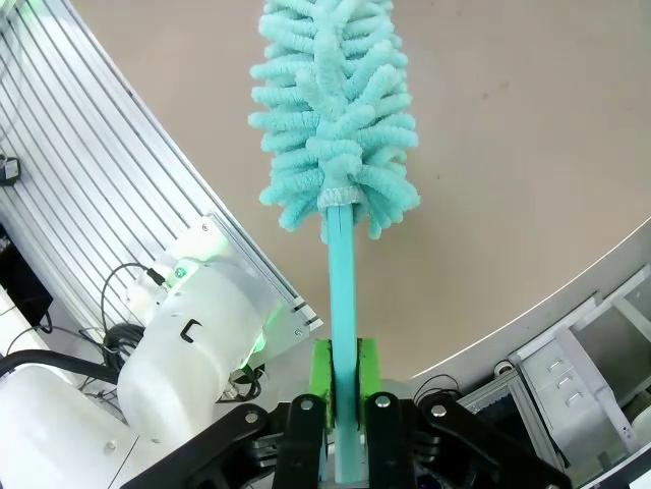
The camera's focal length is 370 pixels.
### Looking at this photo, what's the depth of the spot at (236, 423)?
0.095 meters

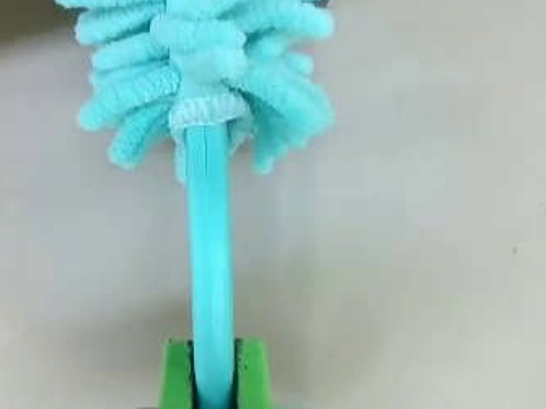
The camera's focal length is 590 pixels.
### Looking at this photo, what's the depth of the spot at (476, 237)?
0.263 meters

